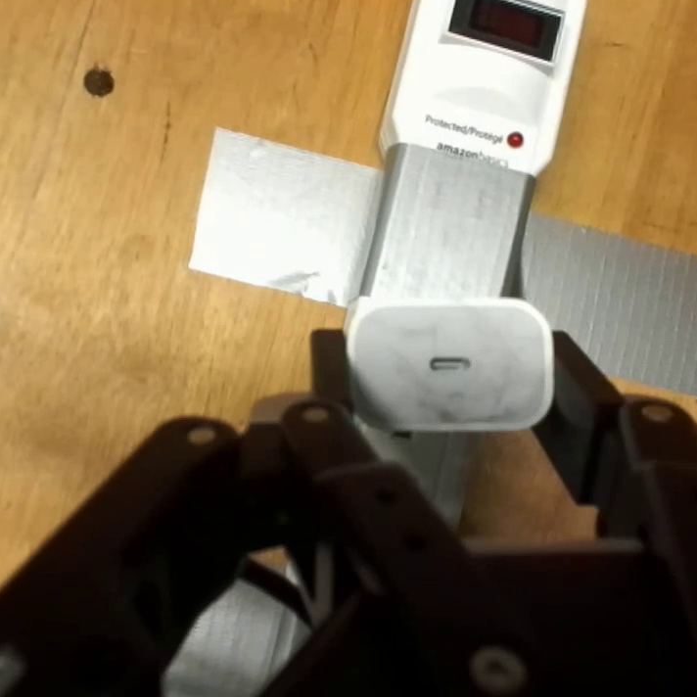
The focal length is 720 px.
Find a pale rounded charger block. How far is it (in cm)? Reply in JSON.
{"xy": [453, 360], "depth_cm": 15.0}
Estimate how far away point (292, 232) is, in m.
0.234
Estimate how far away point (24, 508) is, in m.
0.222
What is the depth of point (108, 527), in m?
0.094
